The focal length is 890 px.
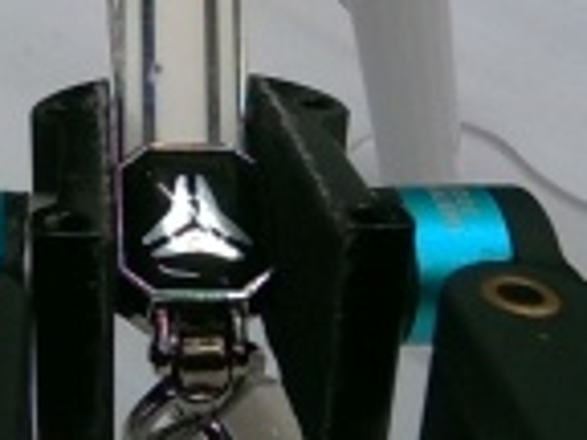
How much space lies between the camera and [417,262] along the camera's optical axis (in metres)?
0.085

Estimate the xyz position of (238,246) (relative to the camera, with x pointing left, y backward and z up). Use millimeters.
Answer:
(6, -99, -3)

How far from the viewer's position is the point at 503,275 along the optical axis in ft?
0.264

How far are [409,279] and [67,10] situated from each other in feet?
0.933

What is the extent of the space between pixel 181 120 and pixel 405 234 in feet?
0.126

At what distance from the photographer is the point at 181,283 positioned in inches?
3.77

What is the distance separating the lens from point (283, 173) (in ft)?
0.324

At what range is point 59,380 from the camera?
8.3cm

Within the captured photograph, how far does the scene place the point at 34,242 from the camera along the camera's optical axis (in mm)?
79

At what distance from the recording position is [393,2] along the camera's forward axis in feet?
0.566

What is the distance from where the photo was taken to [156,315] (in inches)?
3.77

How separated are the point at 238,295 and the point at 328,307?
0.55 inches

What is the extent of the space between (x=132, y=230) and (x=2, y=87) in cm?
24.2

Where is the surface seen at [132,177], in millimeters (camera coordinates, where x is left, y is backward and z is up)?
(19, -106, 5)

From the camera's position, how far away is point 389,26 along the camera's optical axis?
0.584 ft

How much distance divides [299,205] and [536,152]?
0.185 metres

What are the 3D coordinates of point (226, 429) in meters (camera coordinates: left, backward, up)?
(0.007, -0.094, -0.021)
